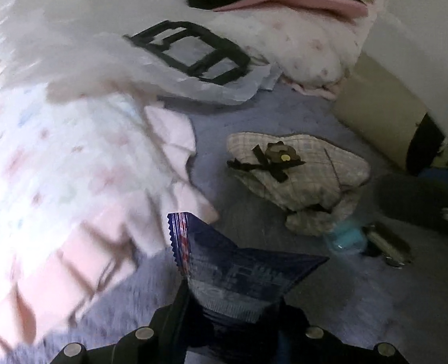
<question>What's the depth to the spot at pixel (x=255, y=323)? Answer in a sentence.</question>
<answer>The camera is 0.081 m from the spot at pixel (x=255, y=323).</answer>
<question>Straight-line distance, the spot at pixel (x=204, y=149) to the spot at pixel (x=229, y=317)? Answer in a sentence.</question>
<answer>It comes to 0.174 m.</answer>
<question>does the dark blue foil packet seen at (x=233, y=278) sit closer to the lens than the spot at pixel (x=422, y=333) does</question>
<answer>yes</answer>
